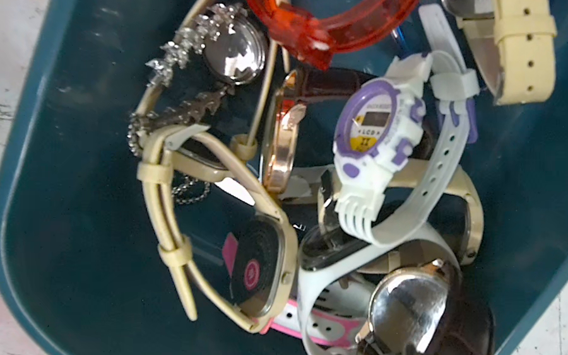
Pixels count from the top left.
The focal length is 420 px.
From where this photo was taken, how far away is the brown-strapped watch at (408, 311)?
Estimated at 0.142 metres.
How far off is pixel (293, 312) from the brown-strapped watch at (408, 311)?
Around 0.050 metres, point to point.
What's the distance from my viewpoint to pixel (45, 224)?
The camera is 0.164 metres from pixel (45, 224).
